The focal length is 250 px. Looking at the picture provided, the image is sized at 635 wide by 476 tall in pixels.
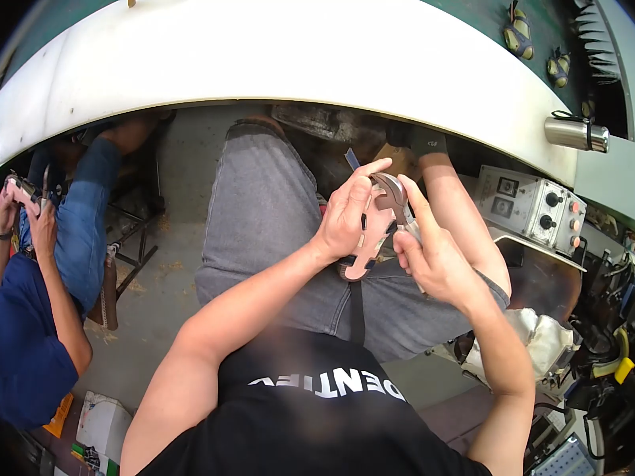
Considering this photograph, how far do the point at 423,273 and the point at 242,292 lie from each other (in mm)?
228

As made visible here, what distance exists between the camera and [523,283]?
50.5 centimetres

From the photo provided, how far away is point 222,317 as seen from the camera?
0.944 ft

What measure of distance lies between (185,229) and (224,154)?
841mm

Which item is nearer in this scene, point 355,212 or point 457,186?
point 355,212

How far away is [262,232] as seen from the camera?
0.376m

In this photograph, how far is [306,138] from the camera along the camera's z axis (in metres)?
1.002

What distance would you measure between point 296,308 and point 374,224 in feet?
0.564

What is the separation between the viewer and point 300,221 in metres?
0.393

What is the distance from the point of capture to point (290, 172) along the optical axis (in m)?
0.378

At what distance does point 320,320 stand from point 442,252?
7.97 inches

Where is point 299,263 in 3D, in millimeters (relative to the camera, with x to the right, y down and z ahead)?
(-23, 32, 310)

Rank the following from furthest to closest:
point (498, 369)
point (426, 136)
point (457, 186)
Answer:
point (426, 136)
point (457, 186)
point (498, 369)

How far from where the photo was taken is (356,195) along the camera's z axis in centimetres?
28.8

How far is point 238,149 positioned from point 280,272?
210 mm

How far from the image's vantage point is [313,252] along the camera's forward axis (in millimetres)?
313

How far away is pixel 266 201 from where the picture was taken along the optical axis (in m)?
0.378

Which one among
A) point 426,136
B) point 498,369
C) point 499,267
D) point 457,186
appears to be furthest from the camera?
point 426,136

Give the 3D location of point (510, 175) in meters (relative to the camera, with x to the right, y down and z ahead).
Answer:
(0.610, -0.206, 0.582)

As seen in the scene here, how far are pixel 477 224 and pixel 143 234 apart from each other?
1.099 meters

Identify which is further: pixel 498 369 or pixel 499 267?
pixel 499 267

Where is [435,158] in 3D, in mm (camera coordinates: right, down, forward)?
(268, -186, 492)
